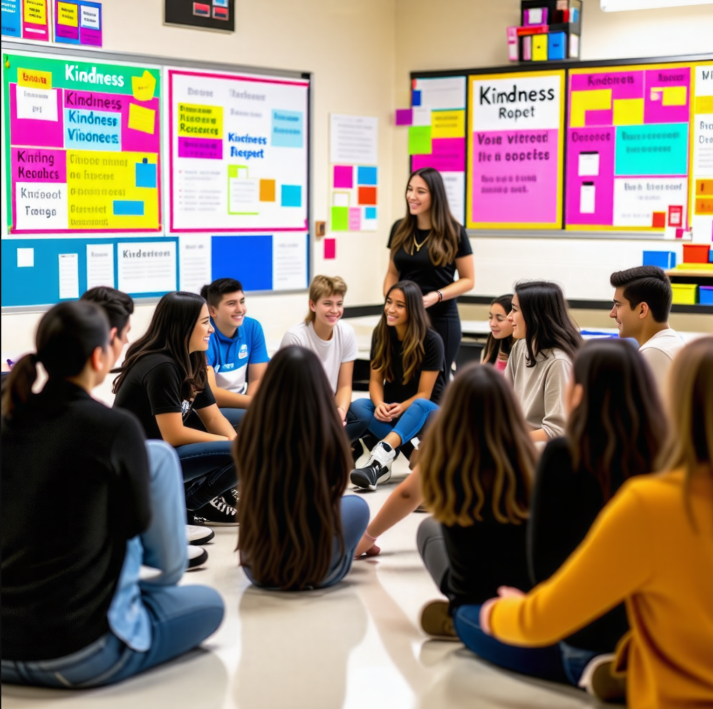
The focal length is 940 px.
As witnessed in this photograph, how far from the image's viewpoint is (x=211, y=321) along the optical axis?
409 centimetres

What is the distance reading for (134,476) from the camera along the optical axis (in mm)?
1985

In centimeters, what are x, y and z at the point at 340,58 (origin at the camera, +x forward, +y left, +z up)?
(603, 10, 189)

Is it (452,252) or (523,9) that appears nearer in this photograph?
(452,252)

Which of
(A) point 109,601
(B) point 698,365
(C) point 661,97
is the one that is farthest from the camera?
(C) point 661,97

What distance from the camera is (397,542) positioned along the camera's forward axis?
3.36 meters

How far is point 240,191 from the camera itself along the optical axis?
5.58 meters

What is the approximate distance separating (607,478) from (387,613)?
96 cm

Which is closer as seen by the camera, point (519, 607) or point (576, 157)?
point (519, 607)

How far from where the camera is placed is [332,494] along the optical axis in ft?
8.57

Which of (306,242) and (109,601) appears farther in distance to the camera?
(306,242)

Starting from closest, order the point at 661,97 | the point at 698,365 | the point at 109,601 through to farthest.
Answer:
the point at 698,365 → the point at 109,601 → the point at 661,97

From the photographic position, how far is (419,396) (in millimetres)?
4254

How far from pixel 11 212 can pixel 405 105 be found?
9.61 ft

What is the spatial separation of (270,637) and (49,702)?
23.9 inches

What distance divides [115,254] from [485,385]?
3309 millimetres

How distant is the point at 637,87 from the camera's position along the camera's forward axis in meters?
5.66

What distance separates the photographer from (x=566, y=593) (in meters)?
1.61

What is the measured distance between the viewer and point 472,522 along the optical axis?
7.17ft

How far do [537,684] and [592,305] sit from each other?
3924 mm

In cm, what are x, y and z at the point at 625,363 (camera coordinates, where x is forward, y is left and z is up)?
(196, -56, -2)

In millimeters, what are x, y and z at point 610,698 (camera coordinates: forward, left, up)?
(2055, -554, -750)

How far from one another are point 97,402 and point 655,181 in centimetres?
450
